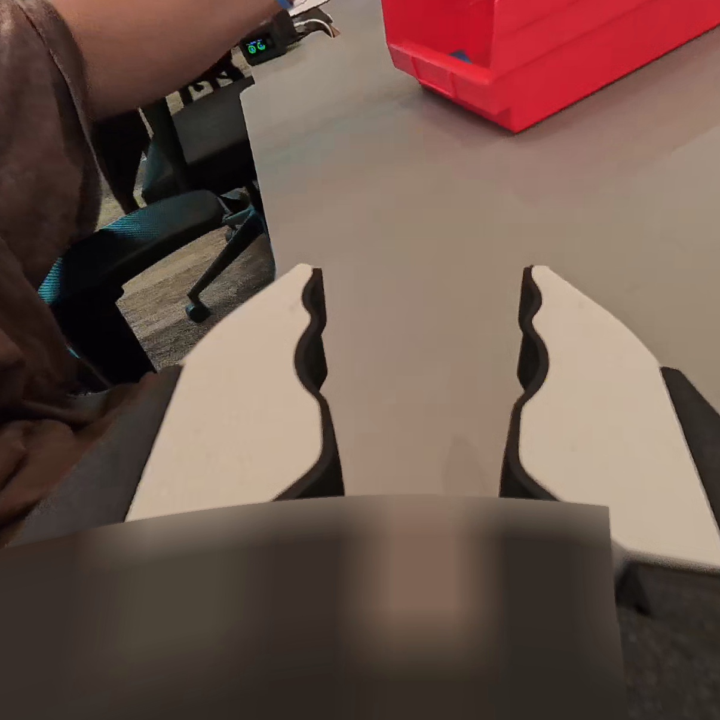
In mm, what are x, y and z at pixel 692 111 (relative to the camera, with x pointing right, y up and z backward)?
(239, 179, -294)

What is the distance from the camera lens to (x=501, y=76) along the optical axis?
32.0 cm

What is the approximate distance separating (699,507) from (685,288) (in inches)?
7.96

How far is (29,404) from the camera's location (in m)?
0.365

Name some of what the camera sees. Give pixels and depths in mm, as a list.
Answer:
- grey table (660, 229): 246 mm
- red bin (599, 30): 313 mm

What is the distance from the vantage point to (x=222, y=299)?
164.2 cm

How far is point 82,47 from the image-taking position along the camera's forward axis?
0.394m

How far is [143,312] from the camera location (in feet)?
5.868

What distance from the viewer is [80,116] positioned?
1.312ft

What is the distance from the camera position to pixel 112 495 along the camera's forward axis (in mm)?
75

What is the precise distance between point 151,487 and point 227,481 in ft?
0.034

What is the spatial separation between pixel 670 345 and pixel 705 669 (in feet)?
0.643

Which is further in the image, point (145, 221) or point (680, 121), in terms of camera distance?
point (145, 221)

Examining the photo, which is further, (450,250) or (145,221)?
(145,221)

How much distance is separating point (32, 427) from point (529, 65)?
420mm

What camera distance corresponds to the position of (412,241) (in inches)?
12.85

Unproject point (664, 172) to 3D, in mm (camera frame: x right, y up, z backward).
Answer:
(195, 120, -270)
